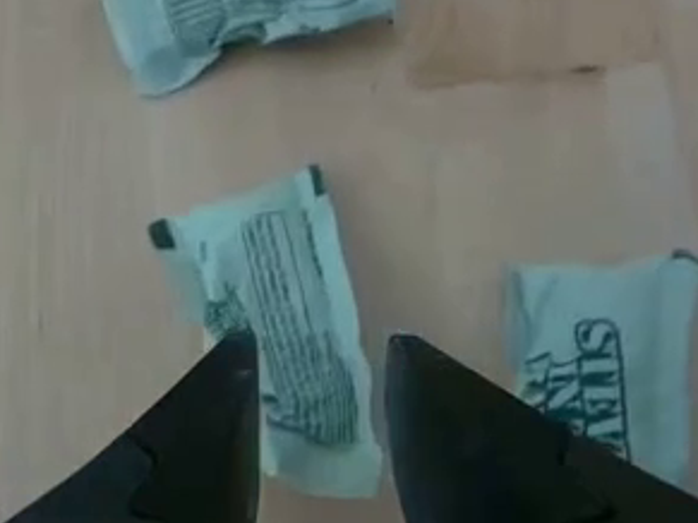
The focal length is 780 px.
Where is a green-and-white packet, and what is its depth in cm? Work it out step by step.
Location: (250, 250)
Edges: (232, 196), (339, 495)
Size in pixels = sqrt((339 - 232)^2 + (495 - 196)^2) = 318 px
True size ≈ 5.4 cm
Distance from the camera = focal length * true size / size in pixels = 780 * 5.4 / 318 = 13.2 cm
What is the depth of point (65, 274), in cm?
14.5
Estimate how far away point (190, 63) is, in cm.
14.7
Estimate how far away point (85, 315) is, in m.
0.142
